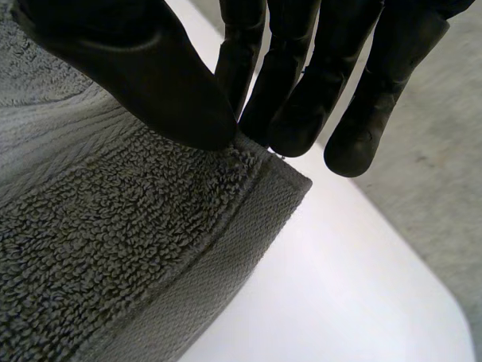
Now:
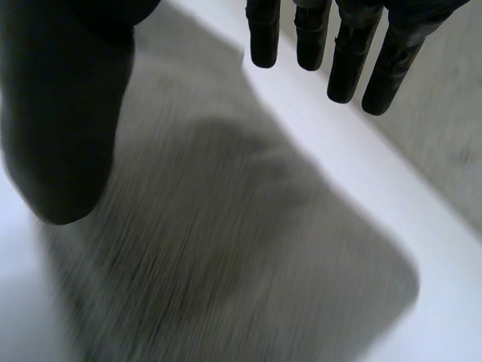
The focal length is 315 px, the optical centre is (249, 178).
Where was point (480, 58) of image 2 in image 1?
out of view
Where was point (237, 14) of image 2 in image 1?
out of view
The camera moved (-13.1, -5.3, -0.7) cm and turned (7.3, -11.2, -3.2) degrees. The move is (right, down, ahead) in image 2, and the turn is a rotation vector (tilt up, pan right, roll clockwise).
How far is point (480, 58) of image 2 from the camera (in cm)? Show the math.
In image 1: out of view, so can't triangulate
Estimated depth: about 48.4 cm
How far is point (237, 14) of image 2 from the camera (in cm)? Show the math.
In image 1: out of view, so can't triangulate
Estimated depth: about 59.7 cm
